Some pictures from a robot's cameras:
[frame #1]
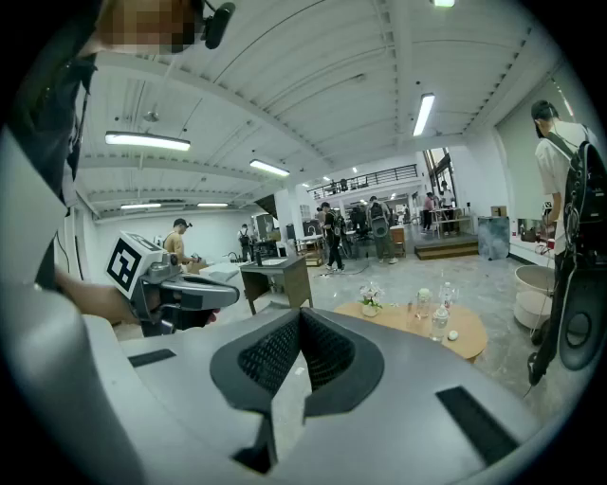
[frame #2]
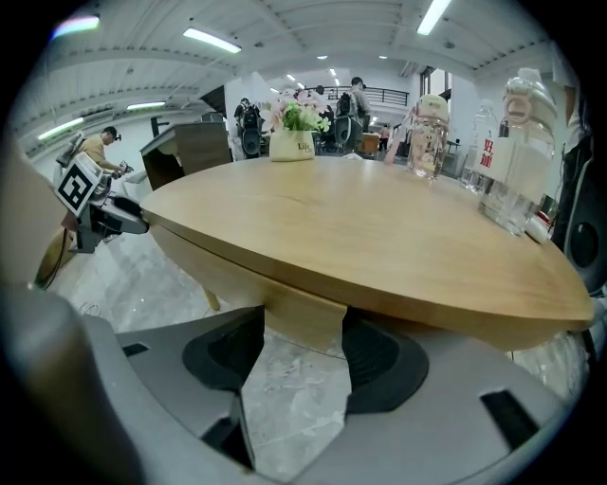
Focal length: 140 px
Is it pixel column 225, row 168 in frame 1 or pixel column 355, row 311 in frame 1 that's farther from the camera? pixel column 225, row 168 in frame 1
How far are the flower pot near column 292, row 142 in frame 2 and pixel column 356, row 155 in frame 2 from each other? 0.20 m
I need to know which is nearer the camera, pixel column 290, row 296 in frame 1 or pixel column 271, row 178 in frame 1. pixel column 290, row 296 in frame 1
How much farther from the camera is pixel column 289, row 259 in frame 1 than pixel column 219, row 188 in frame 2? 1.62 m
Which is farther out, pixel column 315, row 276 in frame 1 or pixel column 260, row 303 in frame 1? pixel column 315, row 276 in frame 1
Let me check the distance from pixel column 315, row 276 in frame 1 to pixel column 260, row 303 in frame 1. 1.35 m
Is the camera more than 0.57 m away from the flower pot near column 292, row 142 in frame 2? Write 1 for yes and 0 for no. 0
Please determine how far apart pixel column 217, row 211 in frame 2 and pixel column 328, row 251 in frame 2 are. 0.09 m
